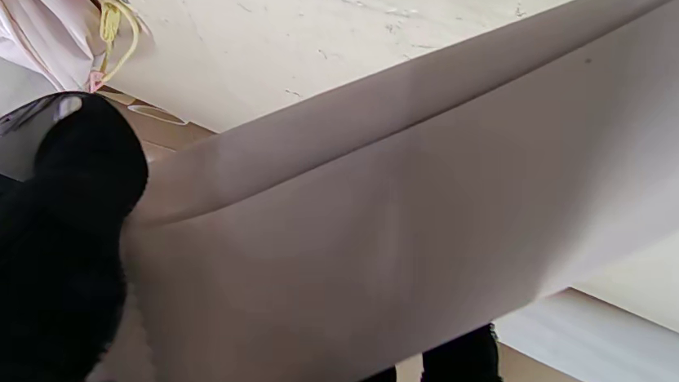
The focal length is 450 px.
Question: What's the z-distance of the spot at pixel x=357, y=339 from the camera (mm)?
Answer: roughly 104mm

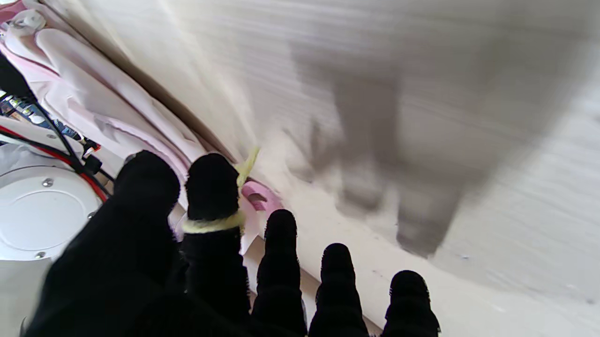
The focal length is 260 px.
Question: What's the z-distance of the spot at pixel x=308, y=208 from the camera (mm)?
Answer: roughly 231mm

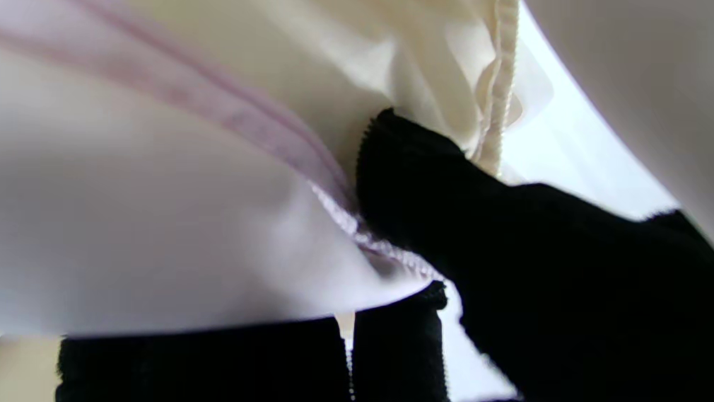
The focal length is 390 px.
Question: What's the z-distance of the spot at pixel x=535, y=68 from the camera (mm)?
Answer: roughly 472mm

